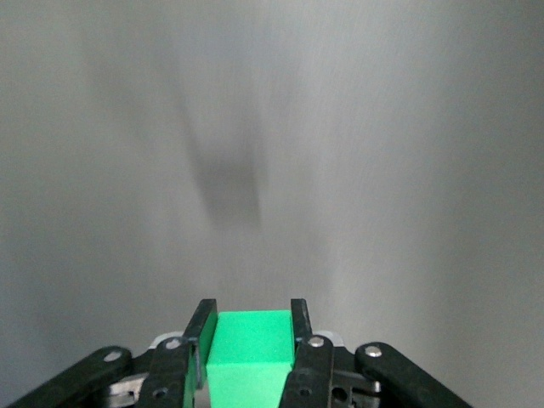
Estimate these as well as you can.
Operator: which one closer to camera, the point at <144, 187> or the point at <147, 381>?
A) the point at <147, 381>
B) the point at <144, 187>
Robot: A
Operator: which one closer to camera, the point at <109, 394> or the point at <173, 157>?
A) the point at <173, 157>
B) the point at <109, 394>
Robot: B
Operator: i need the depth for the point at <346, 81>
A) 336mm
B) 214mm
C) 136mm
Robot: B
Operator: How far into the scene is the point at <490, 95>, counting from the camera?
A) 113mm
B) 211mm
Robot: B
